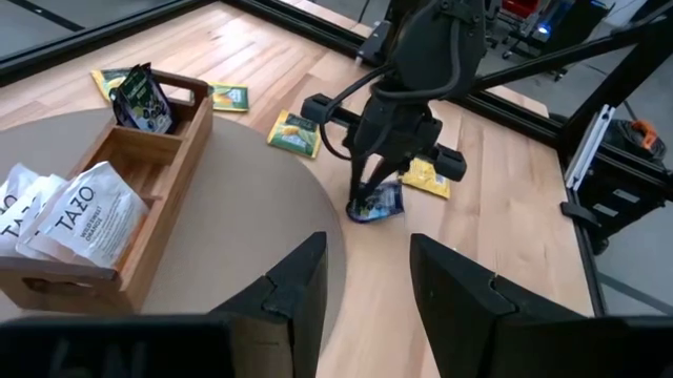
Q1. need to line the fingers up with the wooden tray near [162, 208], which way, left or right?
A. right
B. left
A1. B

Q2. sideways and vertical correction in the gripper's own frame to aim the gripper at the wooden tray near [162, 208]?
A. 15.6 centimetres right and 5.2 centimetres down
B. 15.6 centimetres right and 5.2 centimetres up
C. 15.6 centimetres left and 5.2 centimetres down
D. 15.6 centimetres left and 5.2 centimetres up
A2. C

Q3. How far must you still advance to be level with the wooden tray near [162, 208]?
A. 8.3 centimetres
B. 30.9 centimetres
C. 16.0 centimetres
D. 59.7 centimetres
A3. C

